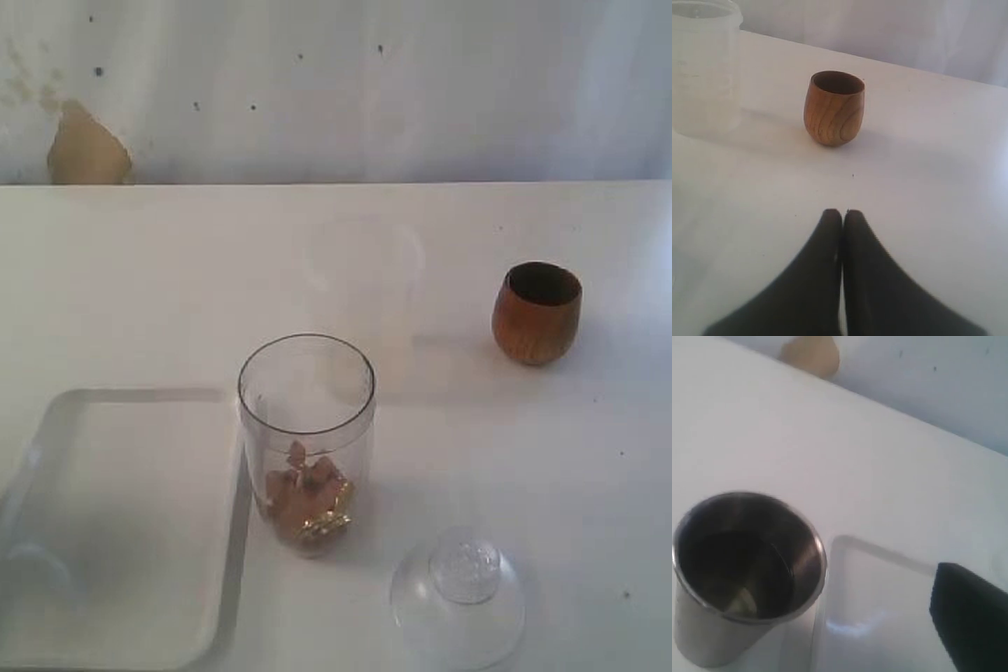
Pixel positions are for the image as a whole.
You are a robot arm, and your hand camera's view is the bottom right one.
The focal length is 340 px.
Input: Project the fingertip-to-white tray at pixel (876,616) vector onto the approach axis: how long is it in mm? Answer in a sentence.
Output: Along the tool axis, the white tray at pixel (876,616) sits beyond the tool tip by 171 mm.
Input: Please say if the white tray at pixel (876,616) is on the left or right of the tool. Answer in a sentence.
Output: The lateral correction needed for the white tray at pixel (876,616) is to the right.
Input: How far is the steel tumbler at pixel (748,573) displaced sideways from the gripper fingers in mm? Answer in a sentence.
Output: The sideways correction needed to align the end effector with the steel tumbler at pixel (748,573) is 35 mm left.
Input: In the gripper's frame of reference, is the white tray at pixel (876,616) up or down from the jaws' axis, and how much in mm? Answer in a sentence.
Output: The up/down offset of the white tray at pixel (876,616) from the tool axis, in the end effector's frame, is 162 mm down.
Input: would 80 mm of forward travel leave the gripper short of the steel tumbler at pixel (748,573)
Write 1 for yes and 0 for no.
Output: 1
